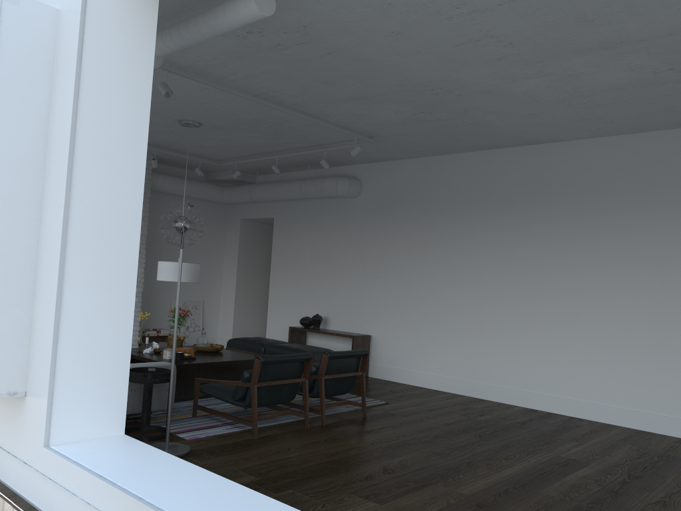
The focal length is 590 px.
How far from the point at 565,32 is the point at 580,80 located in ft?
3.35

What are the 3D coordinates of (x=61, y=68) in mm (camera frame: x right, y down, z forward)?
(-1681, -1128, 3554)

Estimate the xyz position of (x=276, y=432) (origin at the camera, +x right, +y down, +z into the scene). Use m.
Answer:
(-0.57, 1.57, 5.25)

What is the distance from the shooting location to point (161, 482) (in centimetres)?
215

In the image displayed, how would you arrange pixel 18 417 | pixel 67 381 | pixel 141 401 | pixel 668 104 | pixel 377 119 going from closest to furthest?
1. pixel 67 381
2. pixel 18 417
3. pixel 141 401
4. pixel 668 104
5. pixel 377 119

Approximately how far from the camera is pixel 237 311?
1106cm

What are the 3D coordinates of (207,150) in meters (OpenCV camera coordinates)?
(-1.99, -1.58, 8.86)

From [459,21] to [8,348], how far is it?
3.58 meters

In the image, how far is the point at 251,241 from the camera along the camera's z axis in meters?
11.3

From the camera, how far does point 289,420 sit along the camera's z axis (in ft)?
18.6

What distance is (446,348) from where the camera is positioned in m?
7.92

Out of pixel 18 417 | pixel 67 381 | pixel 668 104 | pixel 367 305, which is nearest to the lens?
pixel 67 381

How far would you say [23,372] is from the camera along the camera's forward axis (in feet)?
11.5

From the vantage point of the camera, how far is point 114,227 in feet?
8.85

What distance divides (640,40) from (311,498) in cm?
388

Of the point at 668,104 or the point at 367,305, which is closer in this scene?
the point at 668,104

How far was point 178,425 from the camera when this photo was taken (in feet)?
17.1

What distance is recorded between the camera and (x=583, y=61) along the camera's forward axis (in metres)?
4.66

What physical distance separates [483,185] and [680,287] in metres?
2.62

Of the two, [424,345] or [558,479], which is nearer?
[558,479]

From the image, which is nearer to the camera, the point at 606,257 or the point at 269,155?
the point at 606,257

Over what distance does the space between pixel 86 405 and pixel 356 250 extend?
6.68m

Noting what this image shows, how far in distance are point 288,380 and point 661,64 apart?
13.2ft
